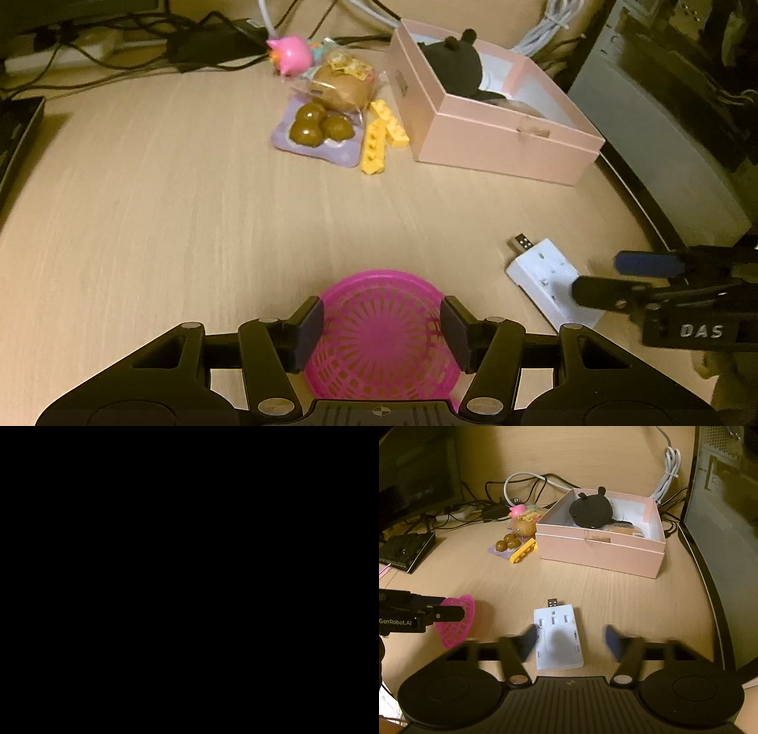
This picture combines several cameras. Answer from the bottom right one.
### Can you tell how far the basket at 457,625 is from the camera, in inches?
6.9 in.

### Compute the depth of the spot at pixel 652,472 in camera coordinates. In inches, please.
14.0 in or so.

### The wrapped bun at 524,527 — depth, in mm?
It's roughly 342 mm from the lens.

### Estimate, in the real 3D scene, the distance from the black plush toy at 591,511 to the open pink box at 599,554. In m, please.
Just about 0.124 m.

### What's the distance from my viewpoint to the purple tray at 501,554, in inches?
About 13.4 in from the camera.

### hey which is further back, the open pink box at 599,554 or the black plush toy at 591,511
The black plush toy is the farther one.

